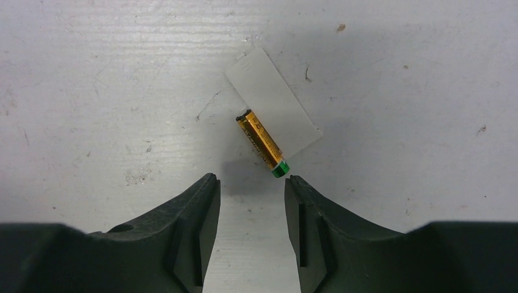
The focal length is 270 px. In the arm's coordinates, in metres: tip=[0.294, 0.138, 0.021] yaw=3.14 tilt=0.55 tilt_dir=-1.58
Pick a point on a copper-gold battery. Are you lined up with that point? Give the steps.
Copper-gold battery: pixel (261, 140)
Spot straight below the gripper: (252, 168)
Offset right in the image ~ 0.006 m
Offset up in the image ~ 0.020 m
Image right, in the arm's axes = (cos(yaw), sin(yaw)) = (cos(3.14), sin(3.14)) = (-1.000, 0.002)
Image up, in the arm's axes = (-sin(yaw), cos(yaw)) = (-0.002, -1.000)
Move = offset right * image right + offset up * image up = 0.006 * (-1.000, 0.002) + 0.020 * (-0.002, -1.000) = (-0.006, -0.020) m
Goal = tip + move = (0.294, 0.138) + (-0.006, -0.020) = (0.288, 0.118) m
Length of the move = sqrt((-0.006)**2 + (-0.020)**2) = 0.021 m
Lined up (within 0.02 m)? 0.021 >= 0.02, so no
